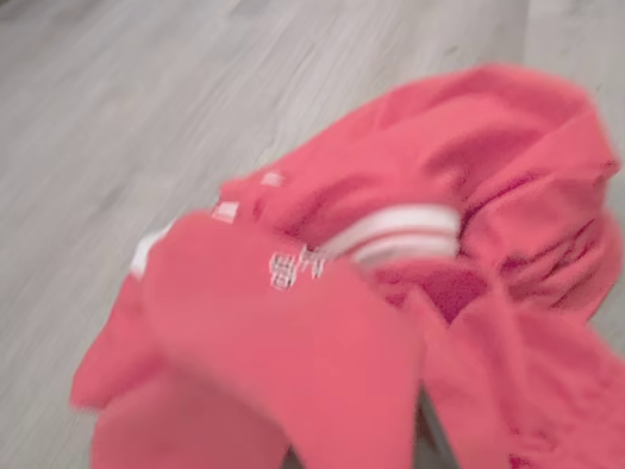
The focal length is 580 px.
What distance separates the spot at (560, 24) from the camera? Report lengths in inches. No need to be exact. 50 inches
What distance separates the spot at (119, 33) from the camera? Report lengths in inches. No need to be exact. 63 inches
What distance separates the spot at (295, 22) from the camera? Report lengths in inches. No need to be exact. 58 inches
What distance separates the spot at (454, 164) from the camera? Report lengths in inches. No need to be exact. 11 inches
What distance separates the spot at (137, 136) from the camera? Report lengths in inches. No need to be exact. 48 inches
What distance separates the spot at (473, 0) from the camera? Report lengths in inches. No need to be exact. 56 inches
